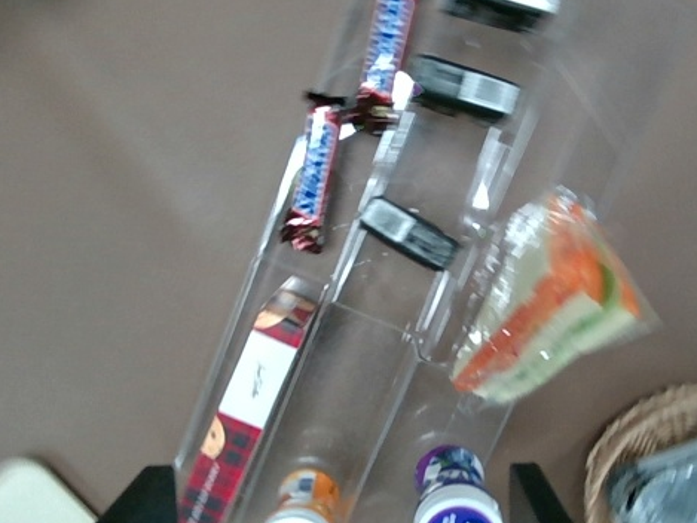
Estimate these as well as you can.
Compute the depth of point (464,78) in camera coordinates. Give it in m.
0.393 m.

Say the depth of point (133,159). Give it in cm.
56.7 cm.

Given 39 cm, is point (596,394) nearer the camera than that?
Nope.

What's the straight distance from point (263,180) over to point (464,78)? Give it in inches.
9.2 in.

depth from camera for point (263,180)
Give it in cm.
55.6 cm.

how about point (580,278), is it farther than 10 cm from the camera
Yep.

